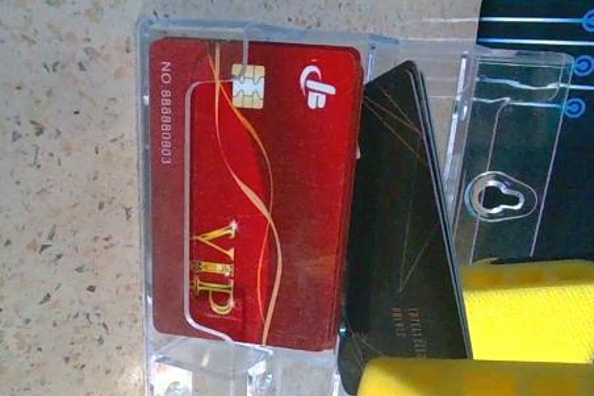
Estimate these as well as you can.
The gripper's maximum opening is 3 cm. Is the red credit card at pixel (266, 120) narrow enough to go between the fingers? No
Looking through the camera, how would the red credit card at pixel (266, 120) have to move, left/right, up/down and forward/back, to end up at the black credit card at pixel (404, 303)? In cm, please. Right 3.7 cm, down 4.9 cm, forward 0.4 cm
